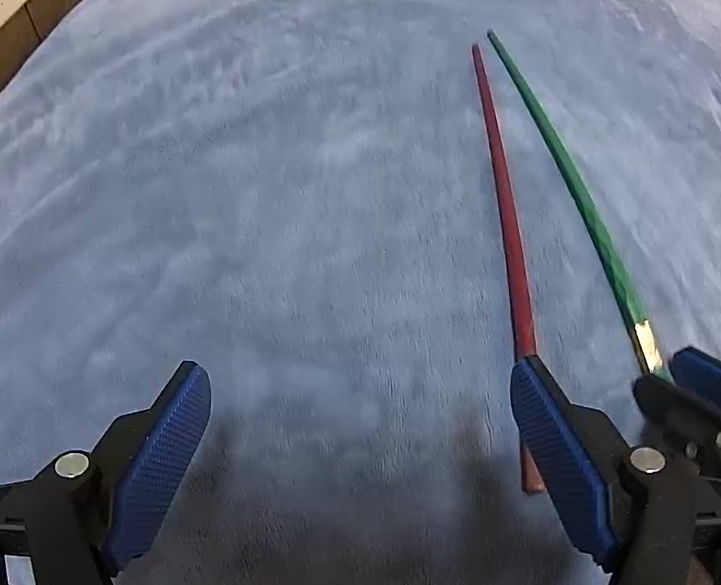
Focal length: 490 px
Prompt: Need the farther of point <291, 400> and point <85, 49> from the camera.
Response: point <85, 49>

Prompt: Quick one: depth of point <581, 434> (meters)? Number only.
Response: 0.086

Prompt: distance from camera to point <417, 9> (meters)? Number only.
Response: 0.283

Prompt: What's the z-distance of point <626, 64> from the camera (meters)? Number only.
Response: 0.263

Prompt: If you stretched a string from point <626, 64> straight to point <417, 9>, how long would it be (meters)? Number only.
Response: 0.147

